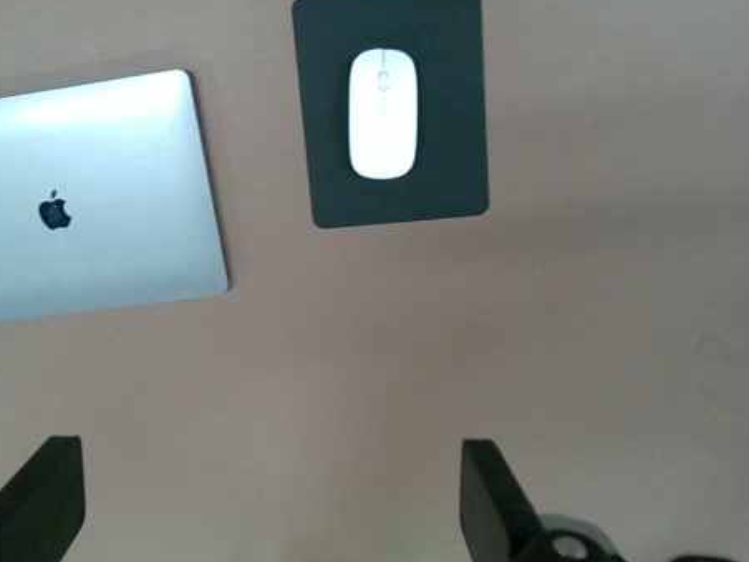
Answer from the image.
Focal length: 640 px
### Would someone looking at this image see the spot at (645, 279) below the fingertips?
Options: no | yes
no

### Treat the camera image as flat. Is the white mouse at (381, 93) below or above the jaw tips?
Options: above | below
above

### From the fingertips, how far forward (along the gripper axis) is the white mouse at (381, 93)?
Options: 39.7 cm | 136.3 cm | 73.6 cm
39.7 cm

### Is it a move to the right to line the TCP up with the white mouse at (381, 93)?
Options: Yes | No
Yes

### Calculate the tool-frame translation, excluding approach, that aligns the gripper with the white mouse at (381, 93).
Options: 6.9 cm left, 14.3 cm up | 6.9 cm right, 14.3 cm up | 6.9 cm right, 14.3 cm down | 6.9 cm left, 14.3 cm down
6.9 cm right, 14.3 cm up

